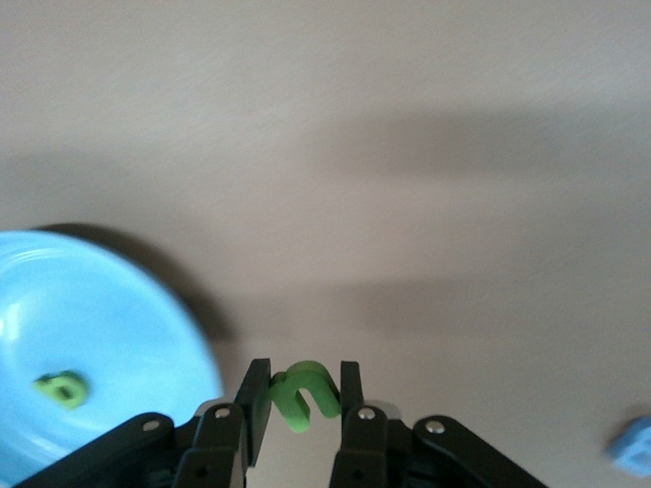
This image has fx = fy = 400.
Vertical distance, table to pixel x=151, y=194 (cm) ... 0.0
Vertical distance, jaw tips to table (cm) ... 7.6
